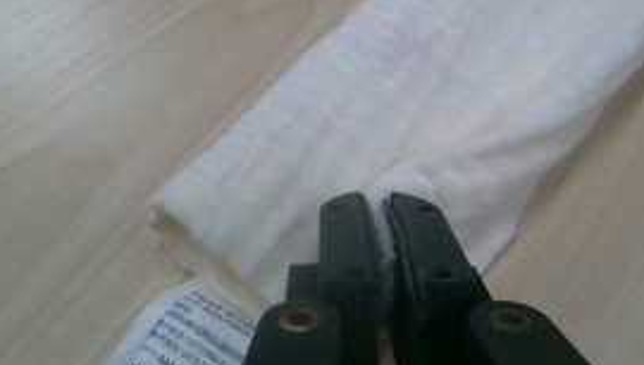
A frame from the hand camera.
- which nearer the printed care label at 180,342 vs the cloth at 487,72: the printed care label
- point-to-point distance the printed care label at 180,342–the cloth at 487,72: 10.6 cm
- the surface at 549,361–the surface at 552,79 distance: 9.9 cm
- front-most of the surface at 113,10, the surface at 220,254: the surface at 220,254
